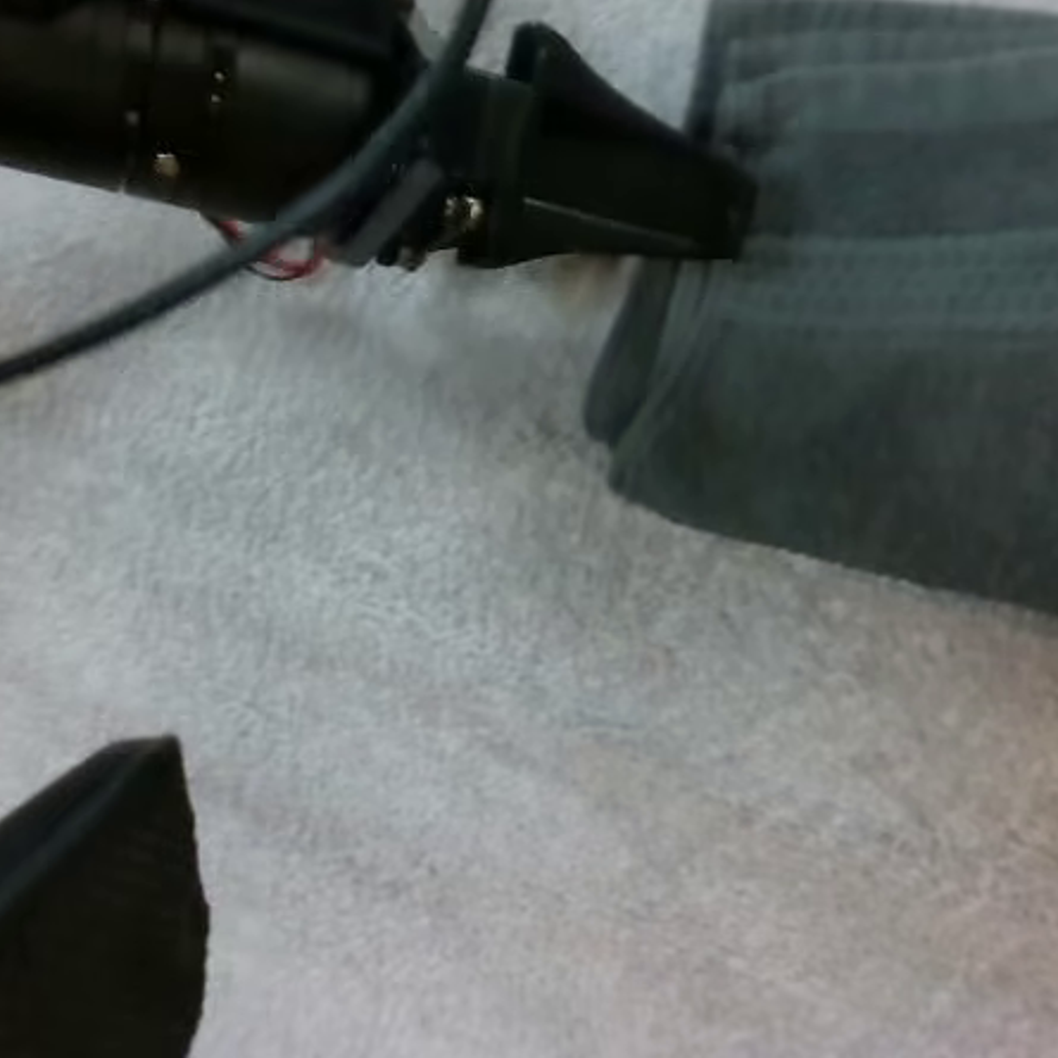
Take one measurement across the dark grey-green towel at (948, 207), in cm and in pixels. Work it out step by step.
Real span ≈ 15.4 cm
Edge pixels: (861, 566), (997, 9)
Span in the image = √((997 - 861)² + (566 - 9)²) = 573 px
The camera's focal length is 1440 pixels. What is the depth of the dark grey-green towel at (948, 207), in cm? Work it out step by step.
Depth = focal length × real span / span in the image = 1440 × 15.4 / 573 = 38.7 cm
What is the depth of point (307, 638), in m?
0.43
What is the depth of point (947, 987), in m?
0.34
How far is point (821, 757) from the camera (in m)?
0.37
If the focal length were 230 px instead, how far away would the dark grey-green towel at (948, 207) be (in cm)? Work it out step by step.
Depth = focal length × real span / span in the image = 230 × 15.4 / 573 = 6.2 cm
